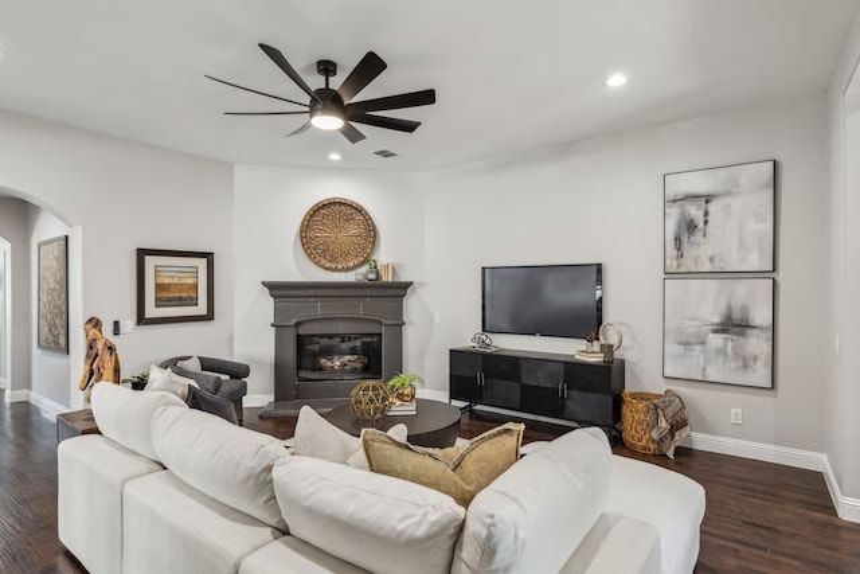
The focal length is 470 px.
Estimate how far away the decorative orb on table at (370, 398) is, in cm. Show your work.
Edges: (370, 380), (370, 422)
Physical size ≈ 28.9 cm
Size in pixels = 422 - 380 = 42 px
Depth = focal length * physical size / size in pixels = 470 * 28.9 / 42 = 323.4 cm
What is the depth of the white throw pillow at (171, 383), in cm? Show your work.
Edges: (148, 373), (198, 386)
Physical size ≈ 29.4 cm
Size in pixels = sqrt((198 - 148)^2 + (386 - 373)^2) = 52 px
Depth = focal length * physical size / size in pixels = 470 * 29.4 / 52 = 265.7 cm
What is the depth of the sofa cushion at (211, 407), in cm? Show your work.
Edges: (186, 395), (236, 414)
Physical size ≈ 30.0 cm
Size in pixels = sqrt((236 - 186)^2 + (414 - 395)^2) = 53 px
Depth = focal length * physical size / size in pixels = 470 * 30.0 / 53 = 266.0 cm
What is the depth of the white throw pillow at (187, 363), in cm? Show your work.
Edges: (176, 364), (201, 364)
Physical size ≈ 23.5 cm
Size in pixels = 201 - 176 = 25 px
Depth = focal length * physical size / size in pixels = 470 * 23.5 / 25 = 441.8 cm
